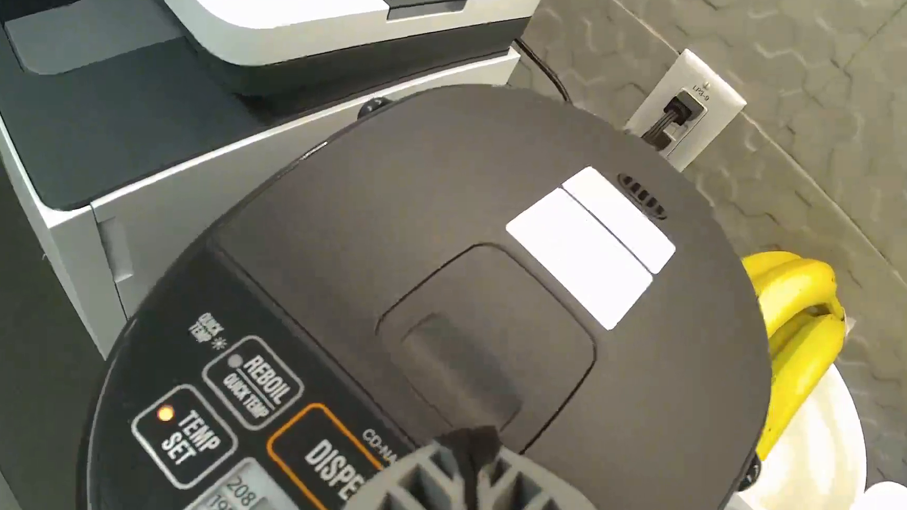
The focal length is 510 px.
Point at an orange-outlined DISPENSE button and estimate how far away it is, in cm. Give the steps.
Position in the image: (313, 446)
Edges: (295, 484), (350, 431)
Apparent size = sqrt((350 - 295)^2 + (484 - 431)^2) = 76 px
Actual size ≈ 1.8 cm
Distance = focal length * actual size / apparent size = 510 * 1.8 / 76 = 12.1 cm
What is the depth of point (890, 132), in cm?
36.0
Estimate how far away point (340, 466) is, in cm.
12.7
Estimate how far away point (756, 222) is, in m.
0.474
